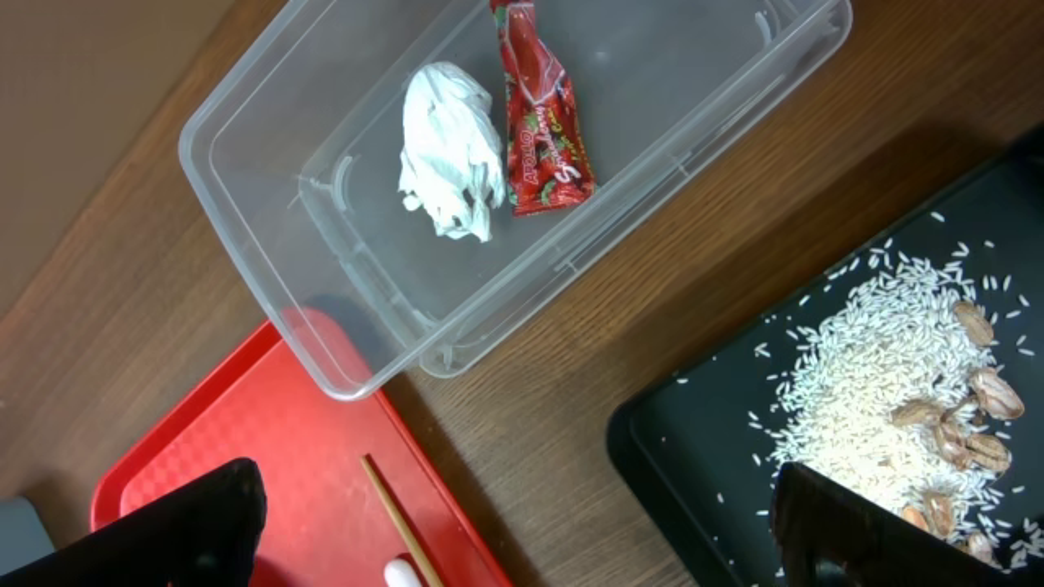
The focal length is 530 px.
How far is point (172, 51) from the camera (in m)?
0.42
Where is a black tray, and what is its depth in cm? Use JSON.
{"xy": [682, 439], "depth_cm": 30.6}
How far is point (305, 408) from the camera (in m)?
0.38
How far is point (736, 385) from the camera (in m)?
0.30
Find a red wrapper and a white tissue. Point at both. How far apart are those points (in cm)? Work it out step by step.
Red wrapper: at (548, 165), depth ≈ 30.2 cm
White tissue: at (451, 145), depth ≈ 31.7 cm
Gap in the image plane ≈ 6.0 cm
Depth gap = 31.7 − 30.2 = 1.5 cm
Straight-line distance = √(gap in the image plane² + depth gap²) = √(6.0² + 1.5²) = 6.2 cm
